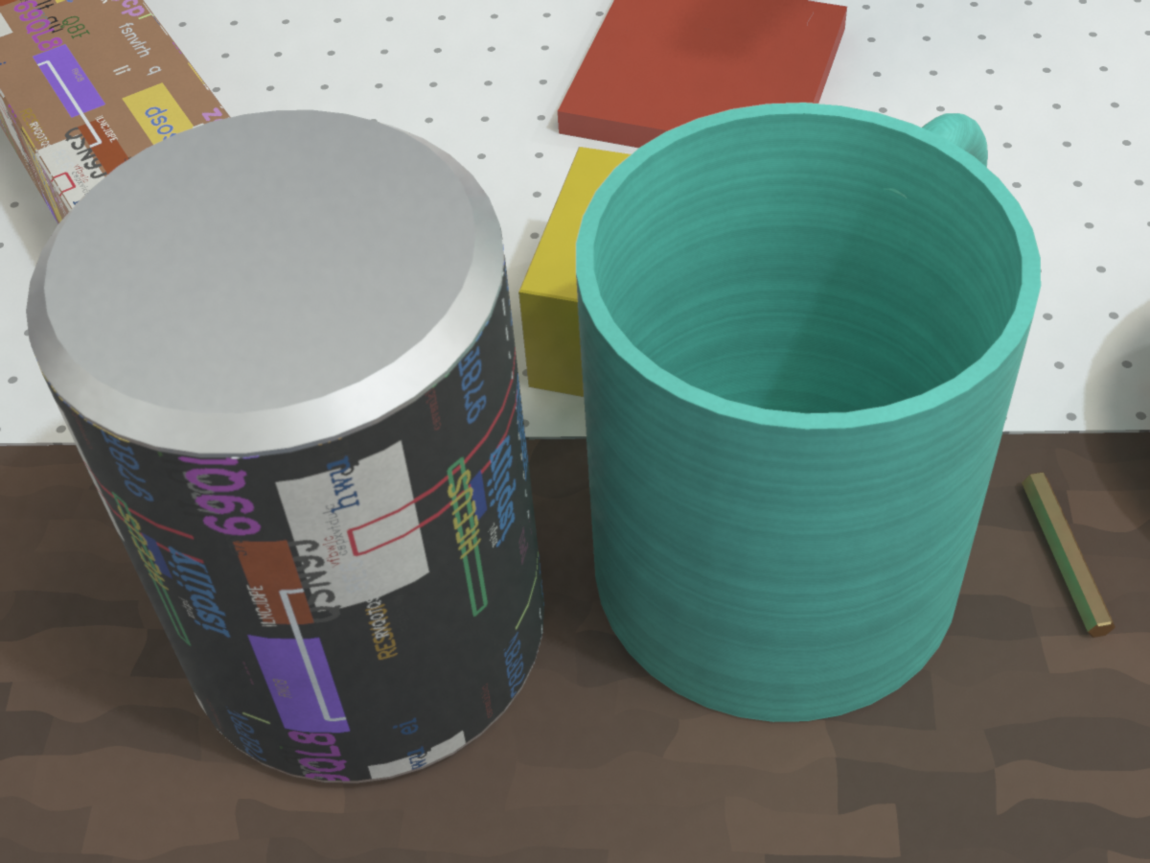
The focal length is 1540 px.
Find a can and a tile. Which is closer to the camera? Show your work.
Can: pixel (307, 431), depth ≈ 21.6 cm
Tile: pixel (697, 63), depth ≈ 42.1 cm
Comparison: 21.6 < 42.1
Closer: can
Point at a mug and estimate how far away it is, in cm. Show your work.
Pixel: (799, 318)
Opposite edges: (808, 103), (808, 720)
Apparent size = 720 − 103 = 617 px
True size ≈ 11.8 cm
Depth = focal length × true size / apparent size = 1540 × 11.8 / 617 = 29.5 cm
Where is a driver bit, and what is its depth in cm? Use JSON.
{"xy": [1068, 555], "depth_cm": 31.8}
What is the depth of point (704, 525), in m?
0.258
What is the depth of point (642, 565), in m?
0.282
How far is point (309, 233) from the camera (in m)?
0.237
